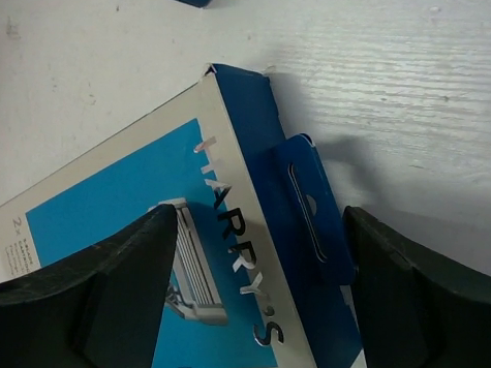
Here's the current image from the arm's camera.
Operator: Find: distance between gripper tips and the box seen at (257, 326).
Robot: It measures 1.6 in.
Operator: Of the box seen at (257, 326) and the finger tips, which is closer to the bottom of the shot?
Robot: The box seen at (257, 326) is nearer the bottom of the shot than the finger tips.
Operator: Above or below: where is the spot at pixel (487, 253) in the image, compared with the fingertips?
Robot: The spot at pixel (487, 253) appears below the fingertips in the image.
